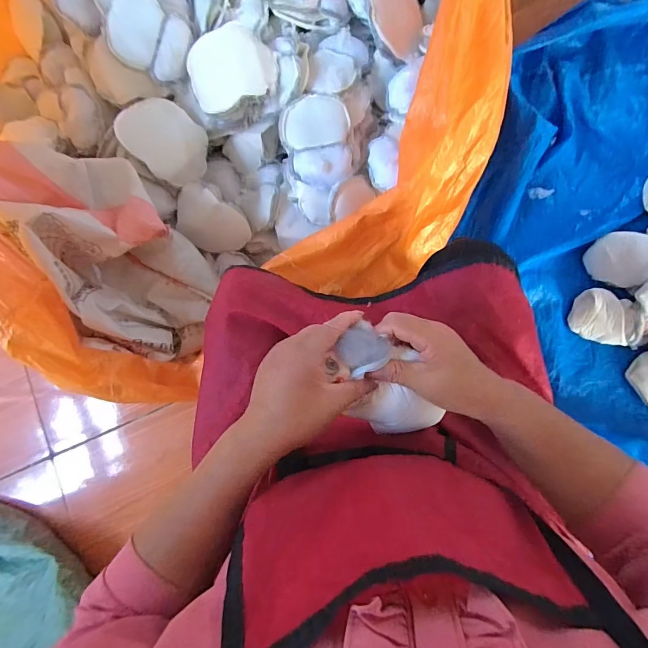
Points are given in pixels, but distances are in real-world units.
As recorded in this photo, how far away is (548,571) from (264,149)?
2.672 feet

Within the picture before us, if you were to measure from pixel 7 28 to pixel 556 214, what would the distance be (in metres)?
1.369

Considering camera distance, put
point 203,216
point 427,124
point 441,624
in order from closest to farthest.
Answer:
point 441,624 < point 427,124 < point 203,216

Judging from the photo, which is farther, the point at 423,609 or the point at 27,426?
the point at 27,426

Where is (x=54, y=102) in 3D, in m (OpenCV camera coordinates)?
(-0.566, -0.467, 0.757)

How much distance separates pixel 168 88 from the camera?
76.2cm

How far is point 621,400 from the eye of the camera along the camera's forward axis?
0.821 meters

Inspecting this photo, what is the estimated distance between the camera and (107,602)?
11.05 inches

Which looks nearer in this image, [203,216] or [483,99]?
[483,99]

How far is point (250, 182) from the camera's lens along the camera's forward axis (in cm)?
82.6

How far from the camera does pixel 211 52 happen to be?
703 mm

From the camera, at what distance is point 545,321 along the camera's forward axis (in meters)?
0.843

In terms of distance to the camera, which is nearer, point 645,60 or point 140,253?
point 140,253

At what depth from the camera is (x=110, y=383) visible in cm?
53.8

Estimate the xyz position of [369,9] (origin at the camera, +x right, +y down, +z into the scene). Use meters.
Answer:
(0.082, -0.562, 0.643)

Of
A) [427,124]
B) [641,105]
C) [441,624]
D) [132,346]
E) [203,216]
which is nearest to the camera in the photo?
[441,624]

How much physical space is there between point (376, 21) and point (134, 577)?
2.856 ft

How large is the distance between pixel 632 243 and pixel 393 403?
0.799 metres

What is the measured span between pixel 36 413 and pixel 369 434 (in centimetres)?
100.1

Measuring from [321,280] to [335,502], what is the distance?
47.0 cm

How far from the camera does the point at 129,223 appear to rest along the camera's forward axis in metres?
0.634

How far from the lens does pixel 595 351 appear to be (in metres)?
0.838

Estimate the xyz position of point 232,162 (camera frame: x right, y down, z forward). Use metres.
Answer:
(-0.210, -0.369, 0.824)
